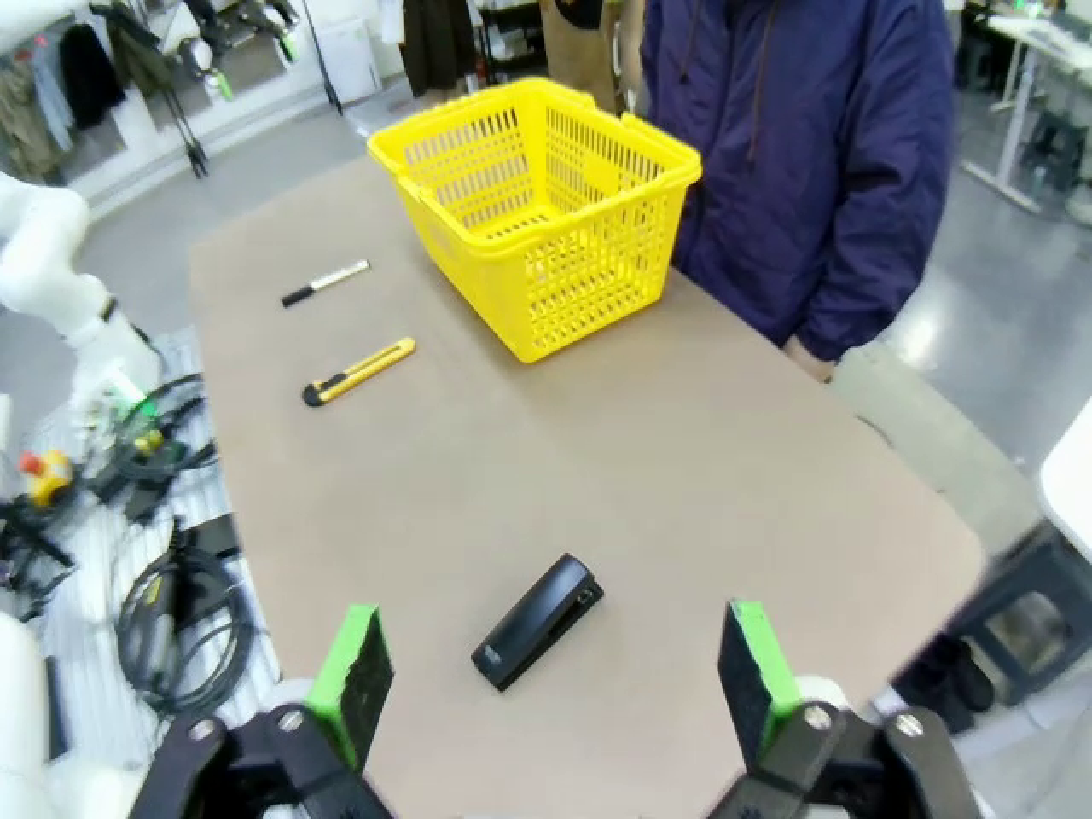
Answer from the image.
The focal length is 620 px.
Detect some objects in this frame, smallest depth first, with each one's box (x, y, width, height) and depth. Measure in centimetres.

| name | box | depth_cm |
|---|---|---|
| black stapler | [471, 553, 133, 140] | 45.4 |
| white table | [1037, 399, 55, 162] | 50.2 |
| hanging jacket | [642, 0, 312, 360] | 59.9 |
| white table | [191, 159, 790, 660] | 63.4 |
| yellow utility knife | [302, 338, 114, 70] | 67.7 |
| yellow plastic basket | [369, 80, 332, 283] | 73.8 |
| black plastic stool | [947, 526, 145, 180] | 91.0 |
| hanging jacket | [401, 0, 75, 96] | 204.0 |
| hanging jacket | [60, 24, 65, 106] | 260.4 |

